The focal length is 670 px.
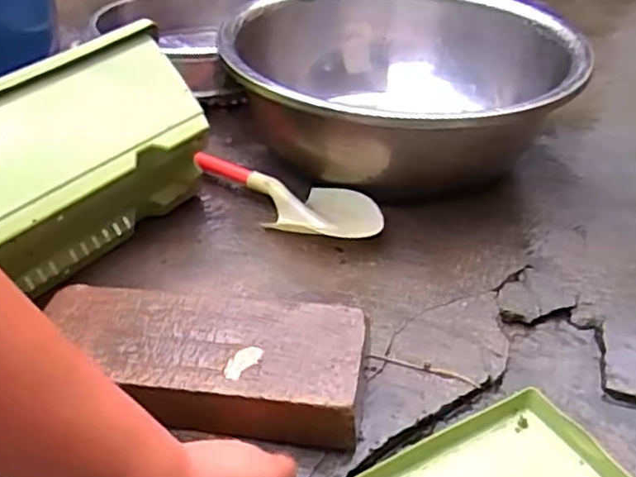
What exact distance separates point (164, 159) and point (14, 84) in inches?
7.08

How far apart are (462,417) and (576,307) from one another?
0.642 ft

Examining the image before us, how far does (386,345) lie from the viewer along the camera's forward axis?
64.3cm

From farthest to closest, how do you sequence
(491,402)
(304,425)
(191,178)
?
(191,178), (491,402), (304,425)

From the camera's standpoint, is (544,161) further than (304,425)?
Yes

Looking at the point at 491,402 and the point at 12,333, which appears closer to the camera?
the point at 12,333

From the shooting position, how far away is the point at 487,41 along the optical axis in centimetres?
100.3

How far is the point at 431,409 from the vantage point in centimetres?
58.8

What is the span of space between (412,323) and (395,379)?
72mm

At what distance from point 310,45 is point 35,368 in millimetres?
733

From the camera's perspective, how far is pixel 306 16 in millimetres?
978

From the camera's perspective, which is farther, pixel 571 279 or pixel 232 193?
pixel 232 193

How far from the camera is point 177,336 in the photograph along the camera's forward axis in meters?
0.581

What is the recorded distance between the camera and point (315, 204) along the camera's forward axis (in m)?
0.833

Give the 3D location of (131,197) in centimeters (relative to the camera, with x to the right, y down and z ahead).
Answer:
(-20.0, -4.4, 71.8)

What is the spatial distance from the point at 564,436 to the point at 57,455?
41.6cm

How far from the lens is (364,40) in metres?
0.963

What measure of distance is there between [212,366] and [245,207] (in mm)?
314

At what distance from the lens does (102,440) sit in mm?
362

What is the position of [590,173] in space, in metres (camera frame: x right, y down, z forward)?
(0.376, -0.090, 0.918)

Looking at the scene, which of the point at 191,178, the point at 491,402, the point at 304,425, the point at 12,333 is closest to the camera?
the point at 12,333

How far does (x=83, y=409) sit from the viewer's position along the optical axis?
35.2 cm

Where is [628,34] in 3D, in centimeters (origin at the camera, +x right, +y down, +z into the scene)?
(63.5, -41.7, 136.8)
